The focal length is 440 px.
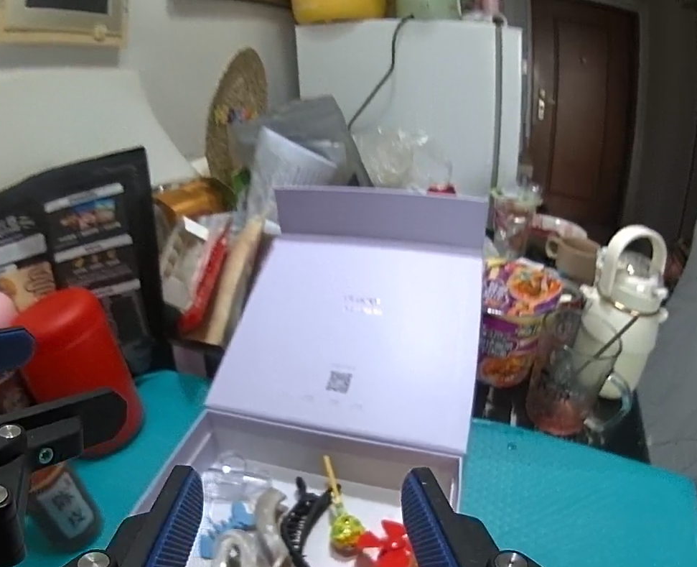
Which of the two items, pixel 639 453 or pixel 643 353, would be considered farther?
pixel 643 353

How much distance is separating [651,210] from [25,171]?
11.573ft

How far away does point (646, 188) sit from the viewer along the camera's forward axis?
2.813 m

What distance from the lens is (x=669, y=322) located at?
69.4 cm

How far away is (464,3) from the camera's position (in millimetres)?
868

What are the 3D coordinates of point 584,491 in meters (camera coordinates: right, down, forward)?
(0.216, 0.172, 0.321)

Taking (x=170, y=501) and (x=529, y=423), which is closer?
(x=170, y=501)

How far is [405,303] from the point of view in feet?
1.336

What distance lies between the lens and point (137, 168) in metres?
0.402

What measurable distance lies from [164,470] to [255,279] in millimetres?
246

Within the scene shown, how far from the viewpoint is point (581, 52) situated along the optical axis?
290.2cm

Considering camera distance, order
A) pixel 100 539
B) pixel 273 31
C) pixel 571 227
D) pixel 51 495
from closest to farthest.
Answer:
pixel 51 495 < pixel 100 539 < pixel 571 227 < pixel 273 31

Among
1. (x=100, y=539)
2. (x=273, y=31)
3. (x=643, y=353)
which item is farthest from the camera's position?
(x=273, y=31)

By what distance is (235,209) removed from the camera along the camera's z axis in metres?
0.666

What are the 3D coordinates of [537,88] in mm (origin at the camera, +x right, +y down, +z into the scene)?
(1586, -1676, 3219)

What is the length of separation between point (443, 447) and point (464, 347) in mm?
92

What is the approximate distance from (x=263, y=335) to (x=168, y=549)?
0.328 m

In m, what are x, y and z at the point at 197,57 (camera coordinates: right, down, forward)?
(-0.273, -0.449, 0.741)

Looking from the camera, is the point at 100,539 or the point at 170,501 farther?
the point at 100,539

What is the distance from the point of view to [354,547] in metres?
0.288

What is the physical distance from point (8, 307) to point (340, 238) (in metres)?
0.361

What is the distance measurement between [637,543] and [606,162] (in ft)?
12.194

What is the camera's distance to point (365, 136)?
75.0 cm
